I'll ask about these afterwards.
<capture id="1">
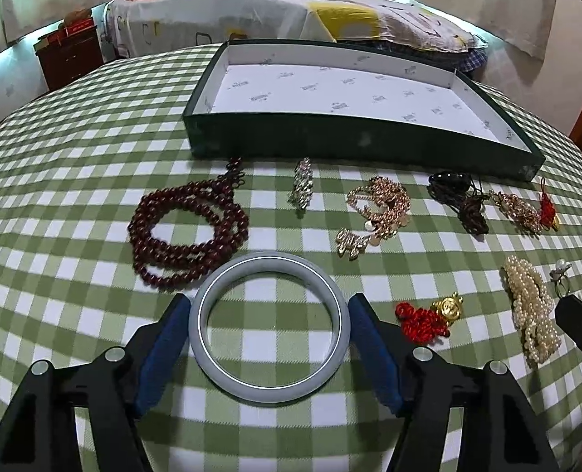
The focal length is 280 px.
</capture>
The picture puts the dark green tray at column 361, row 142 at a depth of 179 mm.
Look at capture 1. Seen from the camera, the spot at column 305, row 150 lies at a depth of 184 mm.
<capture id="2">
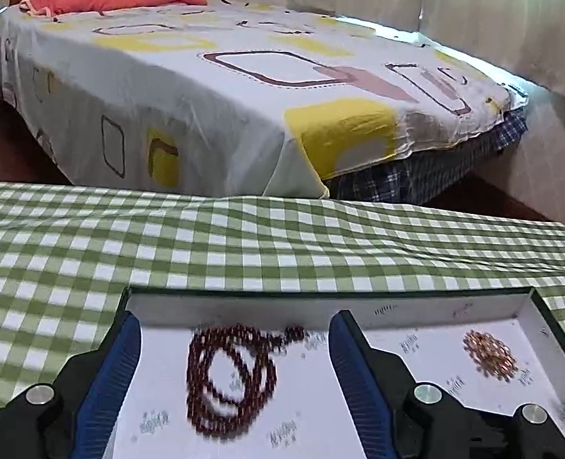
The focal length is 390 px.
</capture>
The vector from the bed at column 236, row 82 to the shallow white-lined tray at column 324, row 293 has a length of 351 mm.
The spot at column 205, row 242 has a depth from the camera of 325 mm.
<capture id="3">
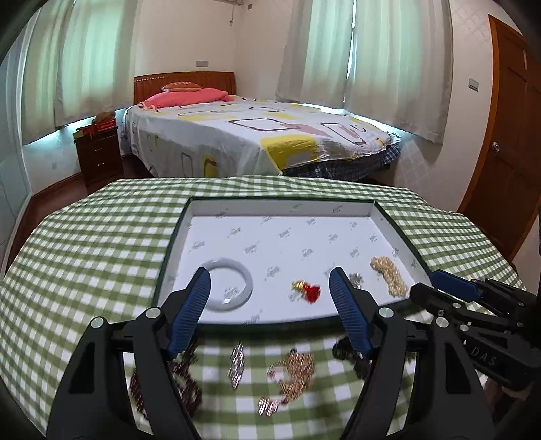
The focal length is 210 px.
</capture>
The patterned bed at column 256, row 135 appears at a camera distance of 549 mm.
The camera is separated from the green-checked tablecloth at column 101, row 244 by 248 mm.
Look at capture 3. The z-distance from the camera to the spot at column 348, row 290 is 90 mm.
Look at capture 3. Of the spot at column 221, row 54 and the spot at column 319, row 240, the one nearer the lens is the spot at column 319, row 240.
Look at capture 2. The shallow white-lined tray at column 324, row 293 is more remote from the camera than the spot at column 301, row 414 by 44 mm.
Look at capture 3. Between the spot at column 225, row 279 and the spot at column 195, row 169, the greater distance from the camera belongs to the spot at column 195, row 169.
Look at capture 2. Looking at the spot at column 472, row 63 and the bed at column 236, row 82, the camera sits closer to the bed at column 236, row 82.
